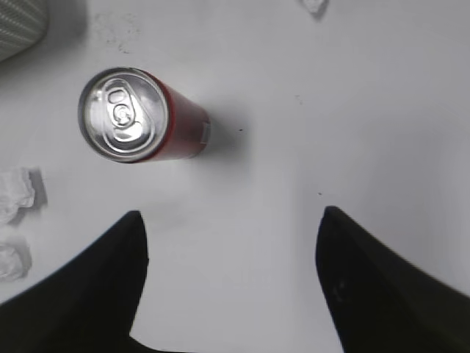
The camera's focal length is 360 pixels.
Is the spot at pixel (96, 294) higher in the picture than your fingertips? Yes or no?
no
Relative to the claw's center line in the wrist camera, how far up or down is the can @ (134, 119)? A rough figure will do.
up: 0.01 metres
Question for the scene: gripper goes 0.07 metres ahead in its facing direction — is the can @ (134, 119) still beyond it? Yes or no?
yes
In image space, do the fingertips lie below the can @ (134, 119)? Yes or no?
yes
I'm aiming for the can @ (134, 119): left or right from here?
left
